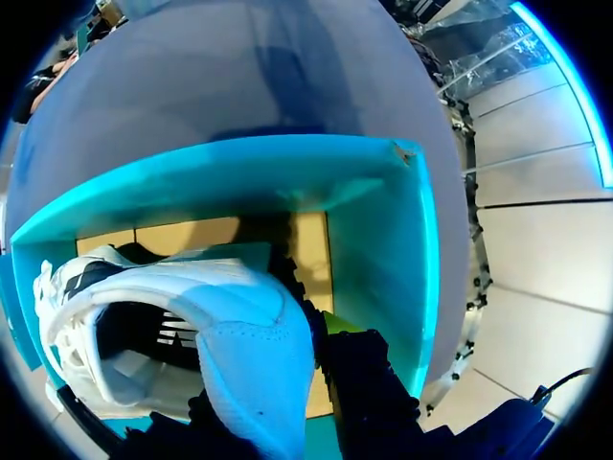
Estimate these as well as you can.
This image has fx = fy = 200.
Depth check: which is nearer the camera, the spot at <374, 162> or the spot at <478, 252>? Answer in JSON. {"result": "spot at <374, 162>"}
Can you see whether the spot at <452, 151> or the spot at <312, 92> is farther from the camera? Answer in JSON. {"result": "spot at <452, 151>"}
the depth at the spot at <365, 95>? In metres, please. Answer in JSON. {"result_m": 0.211}
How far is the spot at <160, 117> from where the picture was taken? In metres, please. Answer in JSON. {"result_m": 0.172}
